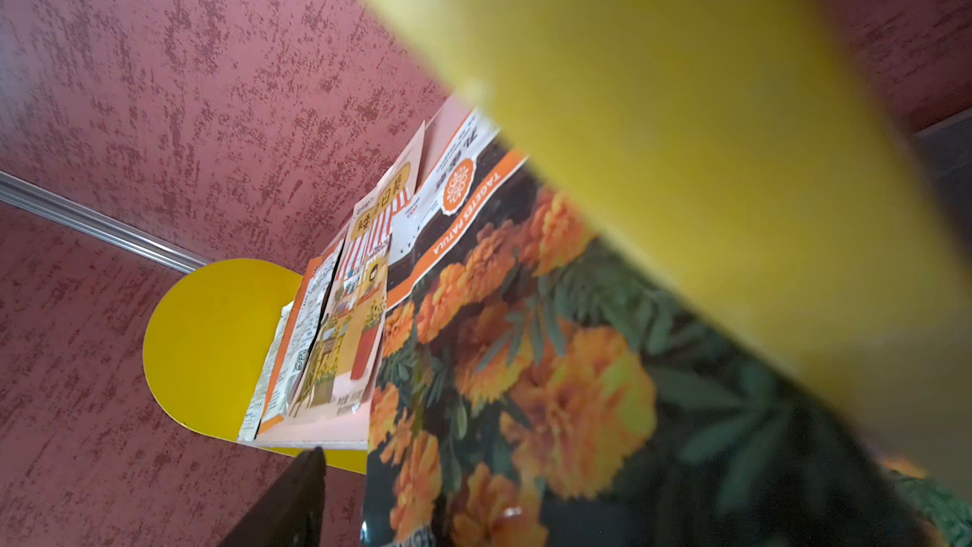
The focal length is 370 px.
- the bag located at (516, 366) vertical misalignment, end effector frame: 1.1in up
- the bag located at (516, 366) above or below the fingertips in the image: above
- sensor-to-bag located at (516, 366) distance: 3.5in
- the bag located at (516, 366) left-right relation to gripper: right
